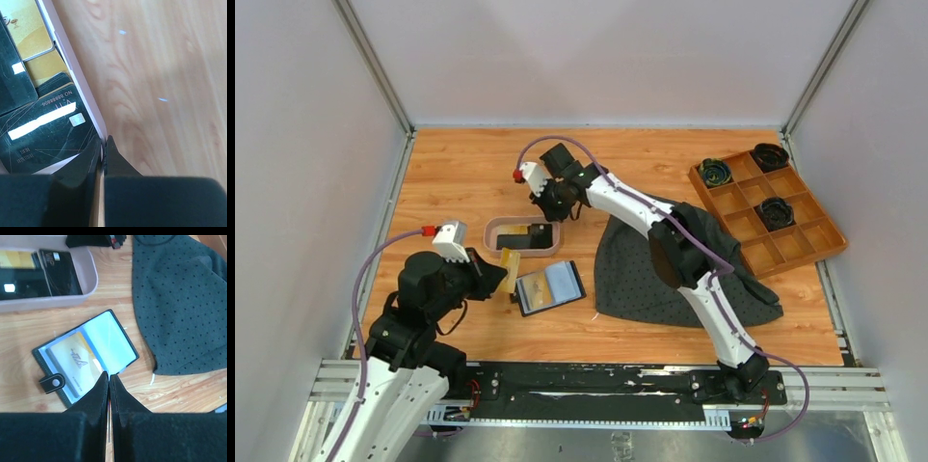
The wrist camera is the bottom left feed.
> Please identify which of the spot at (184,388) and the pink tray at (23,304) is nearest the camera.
the pink tray at (23,304)
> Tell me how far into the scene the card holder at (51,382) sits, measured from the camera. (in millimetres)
~268 mm
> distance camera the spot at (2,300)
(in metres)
~0.275 m
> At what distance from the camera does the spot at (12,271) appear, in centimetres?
~29.0 cm
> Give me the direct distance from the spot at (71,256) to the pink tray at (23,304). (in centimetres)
~12.3 cm
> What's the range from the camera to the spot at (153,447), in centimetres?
~3.1 cm
